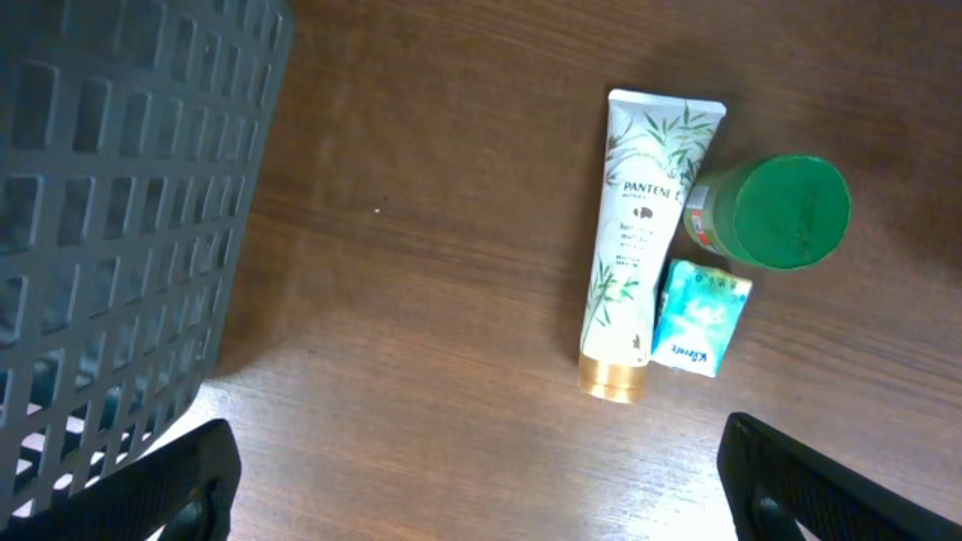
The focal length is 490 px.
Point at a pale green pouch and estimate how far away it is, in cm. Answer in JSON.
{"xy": [707, 293], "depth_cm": 33.5}
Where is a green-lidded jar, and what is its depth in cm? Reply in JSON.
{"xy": [767, 217], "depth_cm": 27.4}
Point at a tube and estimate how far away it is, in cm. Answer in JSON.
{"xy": [663, 126], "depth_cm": 32.6}
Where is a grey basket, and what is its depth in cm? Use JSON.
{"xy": [142, 77], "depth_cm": 19.5}
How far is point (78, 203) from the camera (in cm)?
18.4
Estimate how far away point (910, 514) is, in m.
0.063
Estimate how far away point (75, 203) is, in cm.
18.2
